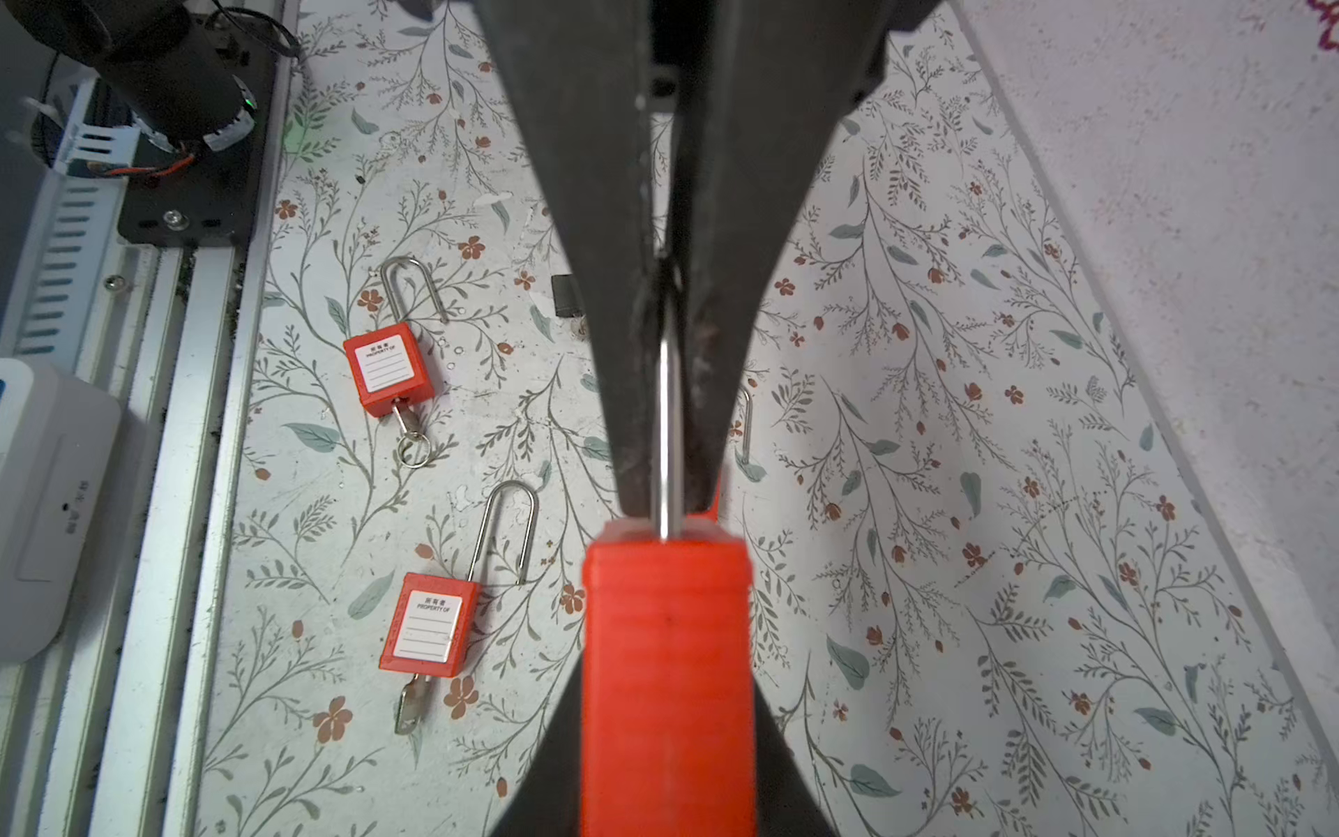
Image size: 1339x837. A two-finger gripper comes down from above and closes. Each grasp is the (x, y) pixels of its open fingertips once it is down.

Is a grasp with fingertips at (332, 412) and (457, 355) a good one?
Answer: Yes

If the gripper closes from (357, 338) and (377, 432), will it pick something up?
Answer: Yes

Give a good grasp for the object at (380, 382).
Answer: [[349, 411], [448, 375]]

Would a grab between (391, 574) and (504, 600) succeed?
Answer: Yes

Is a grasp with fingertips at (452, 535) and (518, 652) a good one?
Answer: No

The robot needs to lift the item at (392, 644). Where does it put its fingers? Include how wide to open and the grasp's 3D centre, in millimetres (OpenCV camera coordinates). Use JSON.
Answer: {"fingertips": [[381, 615], [492, 630]], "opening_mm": 61, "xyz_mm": [-128, 115, 264]}

